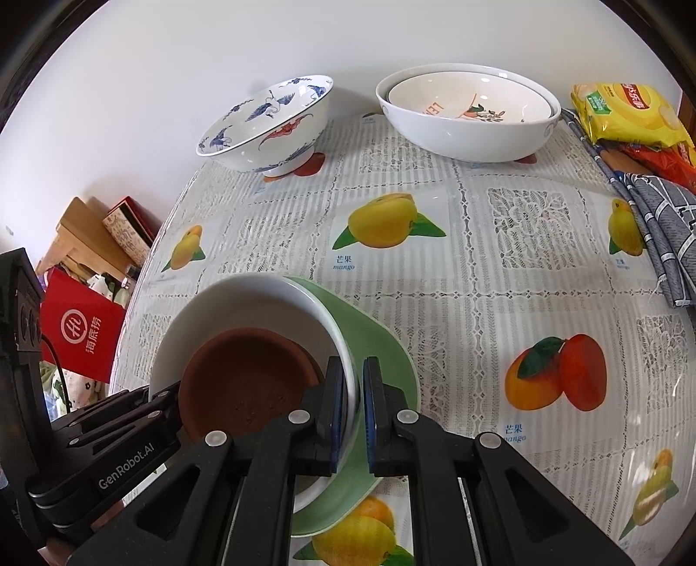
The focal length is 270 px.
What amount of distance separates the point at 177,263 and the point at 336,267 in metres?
0.217

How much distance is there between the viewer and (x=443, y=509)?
0.139 ft

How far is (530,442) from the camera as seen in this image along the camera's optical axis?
119 mm

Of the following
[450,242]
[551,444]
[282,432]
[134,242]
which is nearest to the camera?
[282,432]

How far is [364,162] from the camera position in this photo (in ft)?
0.865

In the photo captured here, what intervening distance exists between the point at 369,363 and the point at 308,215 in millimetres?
180

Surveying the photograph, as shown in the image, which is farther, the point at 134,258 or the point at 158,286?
the point at 134,258

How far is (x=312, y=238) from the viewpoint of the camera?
227 millimetres

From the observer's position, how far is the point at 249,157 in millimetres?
229

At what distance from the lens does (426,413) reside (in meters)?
0.147

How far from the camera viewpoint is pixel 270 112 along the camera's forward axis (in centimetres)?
30.6

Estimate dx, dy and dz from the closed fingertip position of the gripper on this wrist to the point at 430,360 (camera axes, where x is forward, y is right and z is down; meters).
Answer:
(0.031, 0.047, 0.003)

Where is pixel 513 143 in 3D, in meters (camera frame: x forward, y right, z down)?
(0.166, 0.133, -0.127)

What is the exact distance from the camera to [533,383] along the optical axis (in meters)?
0.134

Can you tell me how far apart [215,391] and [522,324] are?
0.187 metres

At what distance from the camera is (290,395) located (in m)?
0.122

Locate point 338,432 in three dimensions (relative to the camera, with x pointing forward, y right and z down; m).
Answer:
(0.076, -0.005, 0.042)

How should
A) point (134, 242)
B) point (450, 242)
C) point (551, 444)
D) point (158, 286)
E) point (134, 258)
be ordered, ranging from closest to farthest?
point (551, 444), point (450, 242), point (158, 286), point (134, 242), point (134, 258)

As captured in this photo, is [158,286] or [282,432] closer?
[282,432]

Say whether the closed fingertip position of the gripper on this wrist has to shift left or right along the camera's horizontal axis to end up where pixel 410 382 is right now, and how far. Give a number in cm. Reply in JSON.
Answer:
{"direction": "right", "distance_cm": 2.7}

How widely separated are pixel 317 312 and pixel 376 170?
0.644 ft

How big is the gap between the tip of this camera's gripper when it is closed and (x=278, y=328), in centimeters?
4.9

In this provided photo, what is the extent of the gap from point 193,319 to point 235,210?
0.193 metres

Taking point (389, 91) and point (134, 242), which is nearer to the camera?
point (389, 91)

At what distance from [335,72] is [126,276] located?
0.608 meters

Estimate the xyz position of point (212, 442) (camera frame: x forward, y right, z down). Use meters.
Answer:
(0.063, -0.042, 0.043)

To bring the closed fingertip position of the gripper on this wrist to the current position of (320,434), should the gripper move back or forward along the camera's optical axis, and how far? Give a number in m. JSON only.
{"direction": "back", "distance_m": 0.056}
